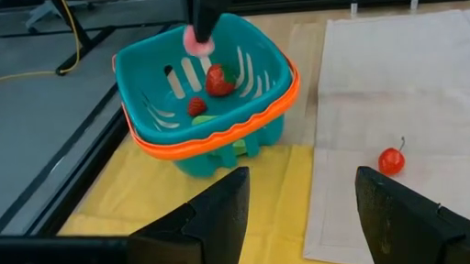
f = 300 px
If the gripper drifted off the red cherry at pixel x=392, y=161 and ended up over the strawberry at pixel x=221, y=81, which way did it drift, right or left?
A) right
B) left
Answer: B) left
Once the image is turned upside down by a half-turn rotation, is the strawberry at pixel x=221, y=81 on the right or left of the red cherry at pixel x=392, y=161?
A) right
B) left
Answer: A) right
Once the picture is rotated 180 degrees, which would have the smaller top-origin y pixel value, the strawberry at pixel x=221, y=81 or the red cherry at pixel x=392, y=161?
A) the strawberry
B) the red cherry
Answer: B) the red cherry
